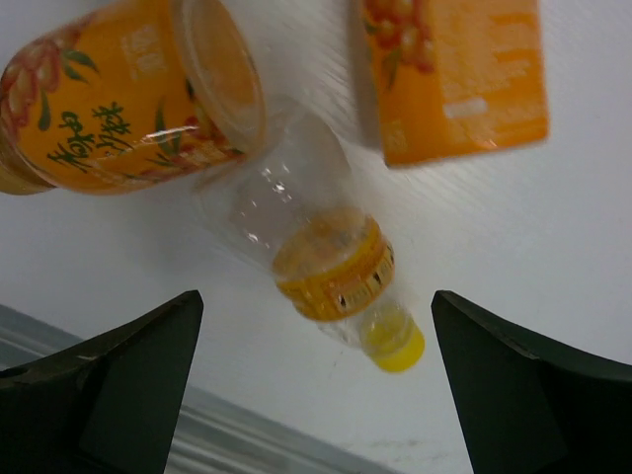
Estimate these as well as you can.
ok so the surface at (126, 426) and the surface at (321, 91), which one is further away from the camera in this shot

the surface at (321, 91)

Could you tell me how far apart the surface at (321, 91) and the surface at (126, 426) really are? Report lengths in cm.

15.6 centimeters

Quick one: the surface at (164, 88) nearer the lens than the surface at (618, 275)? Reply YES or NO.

YES

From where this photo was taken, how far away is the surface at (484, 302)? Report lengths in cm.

23.8 centimeters

